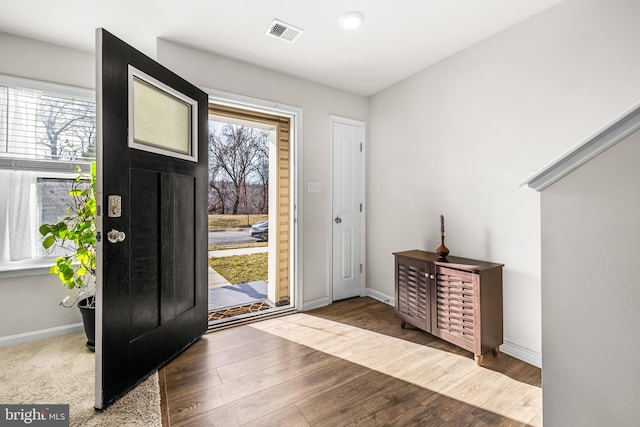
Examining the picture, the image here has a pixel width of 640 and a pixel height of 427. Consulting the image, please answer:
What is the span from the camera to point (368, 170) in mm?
3588

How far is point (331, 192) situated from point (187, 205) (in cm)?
160

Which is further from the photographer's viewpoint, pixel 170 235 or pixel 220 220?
pixel 220 220

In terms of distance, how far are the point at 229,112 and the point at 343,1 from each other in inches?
59.5

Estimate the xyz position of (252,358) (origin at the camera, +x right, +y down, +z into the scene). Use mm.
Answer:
(-507, 1088, 2127)

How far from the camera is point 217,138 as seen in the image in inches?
186

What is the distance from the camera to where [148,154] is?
1.86m

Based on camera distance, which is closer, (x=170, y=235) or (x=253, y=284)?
(x=170, y=235)

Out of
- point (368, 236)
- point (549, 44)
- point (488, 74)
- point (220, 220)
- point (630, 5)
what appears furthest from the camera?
point (220, 220)

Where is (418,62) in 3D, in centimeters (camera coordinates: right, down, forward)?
(95, -146, 274)

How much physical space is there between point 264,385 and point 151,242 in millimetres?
1192

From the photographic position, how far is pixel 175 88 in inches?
82.7

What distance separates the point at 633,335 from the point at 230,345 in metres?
2.34

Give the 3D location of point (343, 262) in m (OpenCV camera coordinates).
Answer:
(0.28, 0.59, 3.42)

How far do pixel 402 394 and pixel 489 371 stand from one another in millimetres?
714

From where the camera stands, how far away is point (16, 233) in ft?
7.69

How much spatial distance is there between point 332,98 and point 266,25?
1.25 meters

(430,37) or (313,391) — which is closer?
(313,391)

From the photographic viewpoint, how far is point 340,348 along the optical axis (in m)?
2.27

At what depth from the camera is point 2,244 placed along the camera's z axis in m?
2.30

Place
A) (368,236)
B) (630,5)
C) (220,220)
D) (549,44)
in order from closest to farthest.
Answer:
1. (630,5)
2. (549,44)
3. (368,236)
4. (220,220)

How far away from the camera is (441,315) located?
2.29 meters

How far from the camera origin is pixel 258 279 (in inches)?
172
